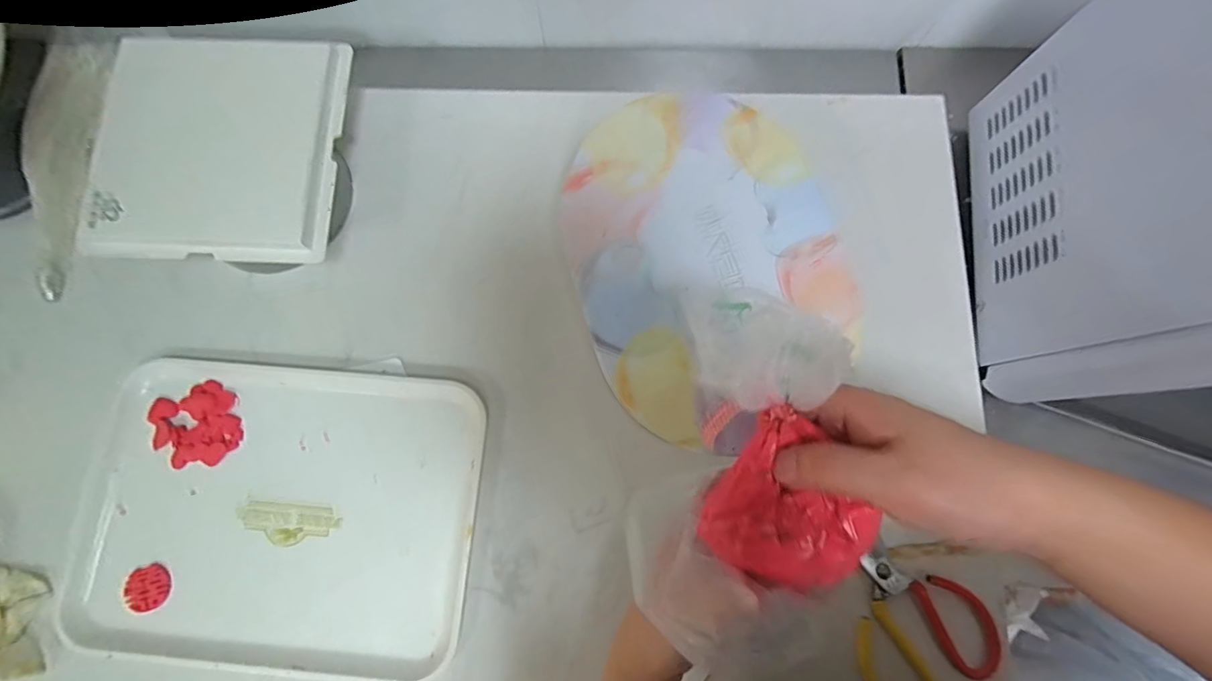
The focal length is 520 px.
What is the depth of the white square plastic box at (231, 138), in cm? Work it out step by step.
Endpoints: (89, 164), (339, 166)
True span ~ 24.5 cm
Span in pixels = sqrt((339 - 89)**2 + (166 - 164)**2) = 250 px
Depth = focal length * true span / span in pixels = 520 * 24.5 / 250 = 51.0 cm
